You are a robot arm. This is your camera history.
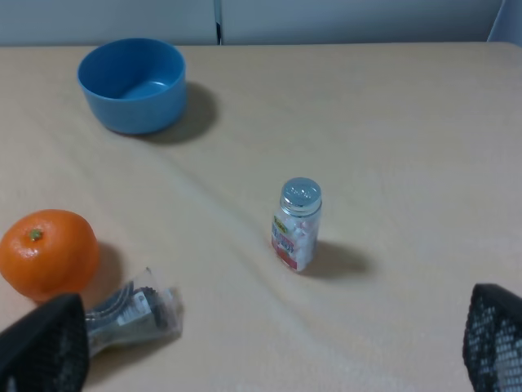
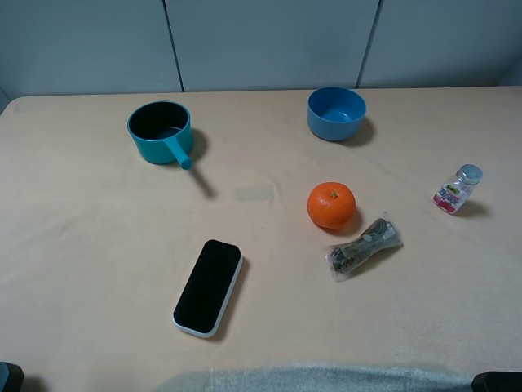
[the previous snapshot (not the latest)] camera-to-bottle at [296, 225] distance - 392 mm.
